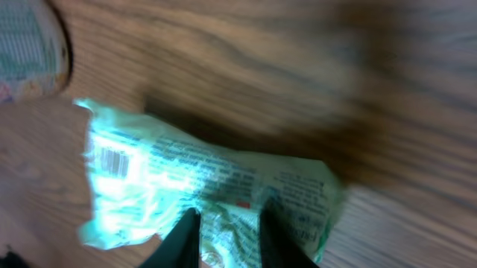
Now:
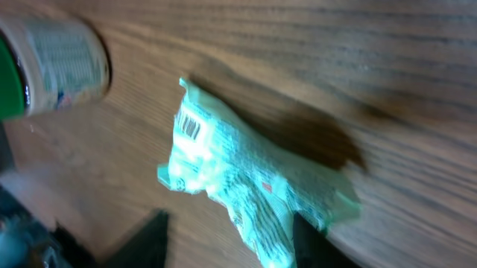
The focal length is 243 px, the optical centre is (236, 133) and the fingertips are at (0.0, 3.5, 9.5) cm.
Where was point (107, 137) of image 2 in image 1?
[68, 141]
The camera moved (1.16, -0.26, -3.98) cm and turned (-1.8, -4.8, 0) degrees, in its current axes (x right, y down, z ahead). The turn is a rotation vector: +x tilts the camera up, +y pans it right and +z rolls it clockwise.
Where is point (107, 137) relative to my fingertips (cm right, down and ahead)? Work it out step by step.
Match in image 1: (68, 141)
Lens distortion: small, but there's too little parallax to triangulate reliably
Depth ≈ 24.0 cm
Right of the camera = (x − centre x) × depth / focal length = (107 − 236) × 24.0 / 243 = -12.7 cm
Down from the camera = (y − centre y) × depth / focal length = (137 − 133) × 24.0 / 243 = 0.4 cm
Offset = (right, down, depth) − fingertips = (-12.7, 0.4, 24.0) − (0.0, 3.5, 9.5) = (-12.7, -3.1, 14.5) cm
Between the fingers? no
